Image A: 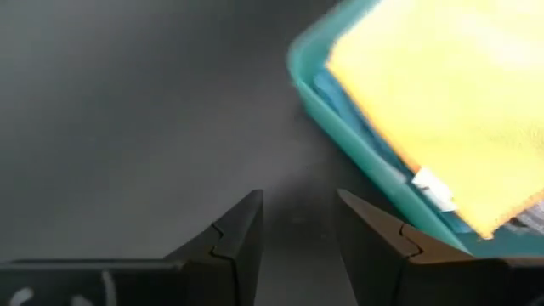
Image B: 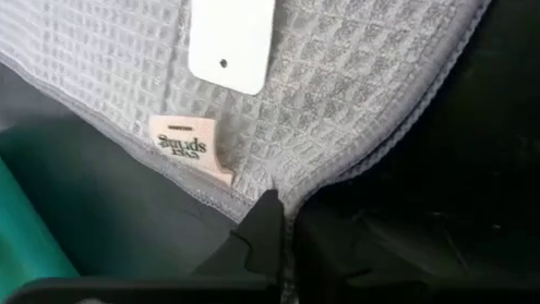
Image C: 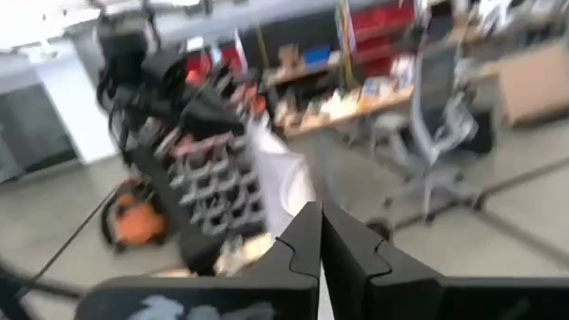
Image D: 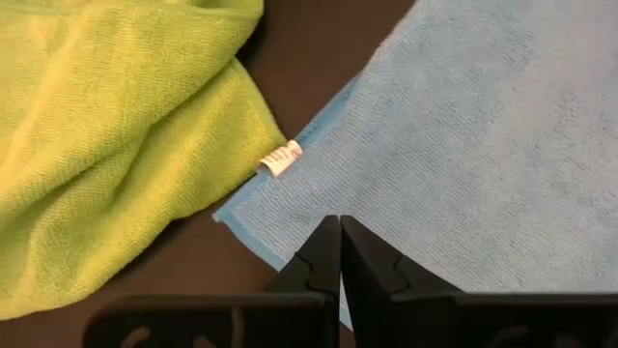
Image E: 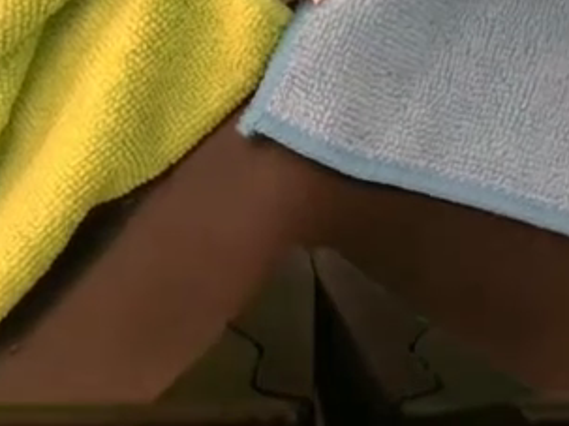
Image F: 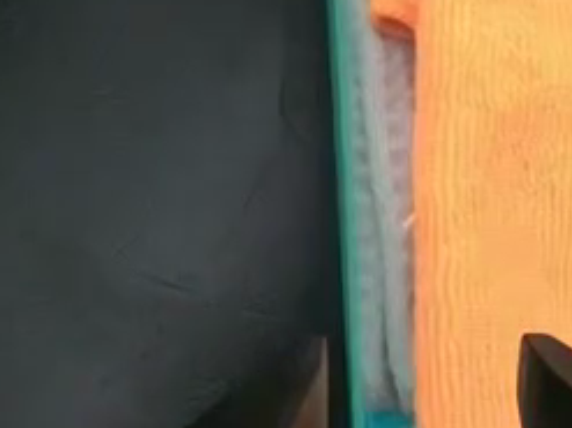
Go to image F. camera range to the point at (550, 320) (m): 0.163
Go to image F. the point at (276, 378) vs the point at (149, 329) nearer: point at (276, 378)
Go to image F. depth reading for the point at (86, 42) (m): 0.245
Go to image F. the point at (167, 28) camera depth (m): 0.247
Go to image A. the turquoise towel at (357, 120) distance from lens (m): 0.161
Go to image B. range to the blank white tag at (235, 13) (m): 0.113
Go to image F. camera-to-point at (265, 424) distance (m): 0.076
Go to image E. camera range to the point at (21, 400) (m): 0.183
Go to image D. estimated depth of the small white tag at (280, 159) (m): 0.164
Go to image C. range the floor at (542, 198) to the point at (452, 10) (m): 2.517
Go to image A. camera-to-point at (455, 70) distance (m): 0.145
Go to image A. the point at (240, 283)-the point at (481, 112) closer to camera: point at (240, 283)
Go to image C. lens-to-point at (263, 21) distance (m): 3.932
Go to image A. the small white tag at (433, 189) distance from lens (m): 0.146
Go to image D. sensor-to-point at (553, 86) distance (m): 0.175
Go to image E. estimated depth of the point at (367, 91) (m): 0.165
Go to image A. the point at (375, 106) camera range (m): 0.156
